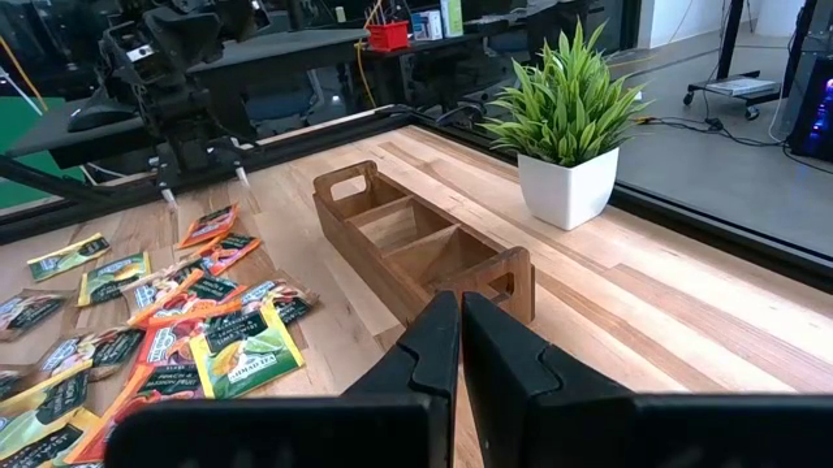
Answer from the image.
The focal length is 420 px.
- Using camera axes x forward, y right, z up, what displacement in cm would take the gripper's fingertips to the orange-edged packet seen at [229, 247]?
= [34.5, -22.1, 0.4]
